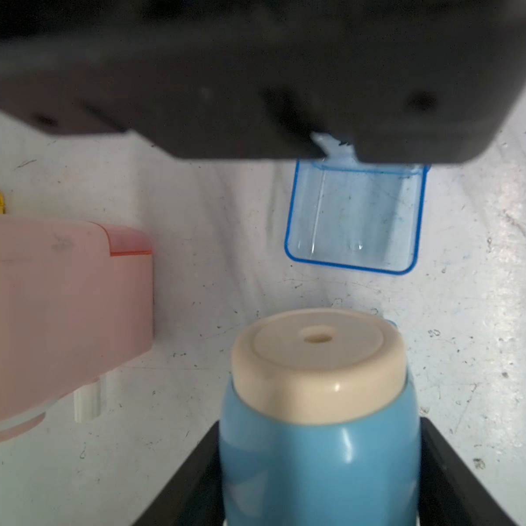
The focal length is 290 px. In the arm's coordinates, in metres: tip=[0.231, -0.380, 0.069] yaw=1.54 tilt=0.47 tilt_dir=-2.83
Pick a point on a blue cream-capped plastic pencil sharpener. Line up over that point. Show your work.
Blue cream-capped plastic pencil sharpener: at (319, 468)
Where the gripper would land: (305, 429)
Offset right in the image ~ 0.009 m
Offset up in the image ~ 0.011 m, ignoring height (the point only appears below the landing spot because of the viewpoint)
Image right, in the arm's axes = (cos(yaw), sin(yaw)) = (cos(1.54), sin(1.54)) = (0.031, 1.000)
Image up, in the arm's axes = (-sin(yaw), cos(yaw)) = (-1.000, 0.031)
Move = offset right * image right + offset up * image up = 0.009 * (0.031, 1.000) + 0.011 * (-1.000, 0.031) = (-0.011, 0.009) m
Target = tip + move = (0.231, -0.380) + (-0.011, 0.009) = (0.220, -0.371) m
Distance to move = sqrt((-0.011)**2 + 0.009**2) = 0.014 m
Lined up before the move (within 0.02 m)? 0.014 < 0.02, so yes
